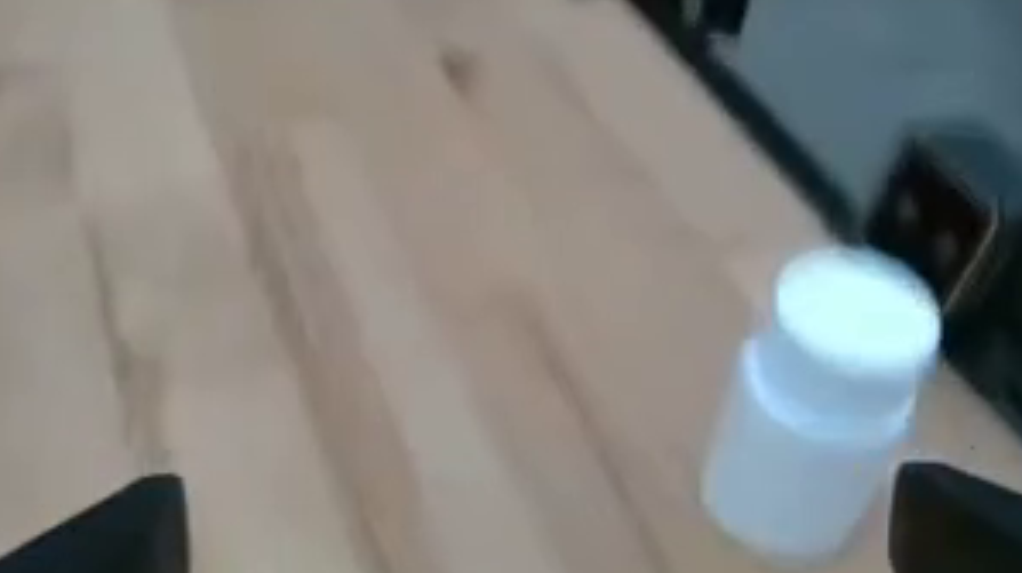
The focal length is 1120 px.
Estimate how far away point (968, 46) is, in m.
1.96
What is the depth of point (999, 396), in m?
0.32
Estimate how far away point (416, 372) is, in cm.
31.9
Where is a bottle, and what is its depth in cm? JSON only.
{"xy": [838, 355], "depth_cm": 23.3}
